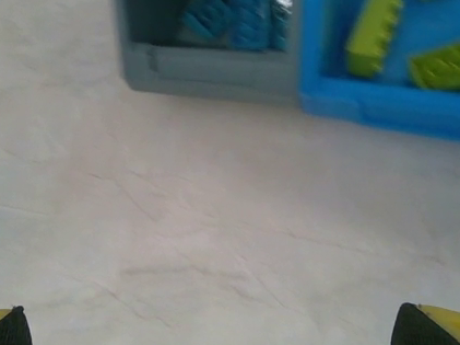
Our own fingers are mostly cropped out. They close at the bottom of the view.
end effector tip to the dark grey bin near <209, 75> distance: 26 centimeters.
end effector tip to the blue bin near <428, 112> distance: 23 centimeters.
